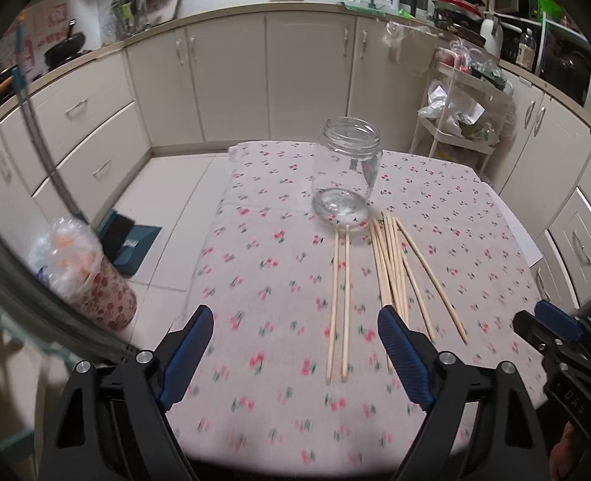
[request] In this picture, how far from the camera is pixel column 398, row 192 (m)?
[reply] Somewhere near 0.361 m.
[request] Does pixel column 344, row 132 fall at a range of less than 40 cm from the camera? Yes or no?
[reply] Yes.
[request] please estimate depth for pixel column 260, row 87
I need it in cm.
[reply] I'd estimate 94.9 cm.
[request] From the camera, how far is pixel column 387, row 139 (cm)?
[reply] Around 109.5 cm.
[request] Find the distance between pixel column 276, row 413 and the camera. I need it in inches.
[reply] The camera is 6.6 in from pixel column 276, row 413.
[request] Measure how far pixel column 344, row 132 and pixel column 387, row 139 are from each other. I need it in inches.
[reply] About 40.0 in.
